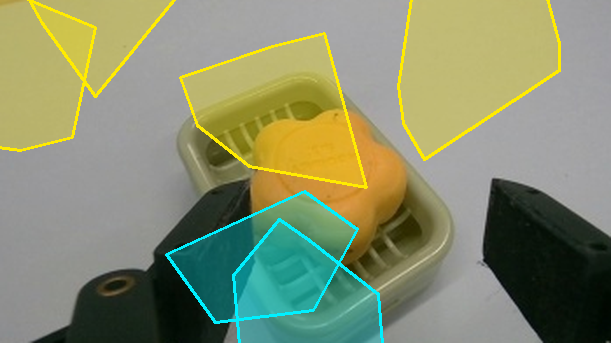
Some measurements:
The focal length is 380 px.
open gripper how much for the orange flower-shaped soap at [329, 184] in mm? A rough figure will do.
roughly 62 mm
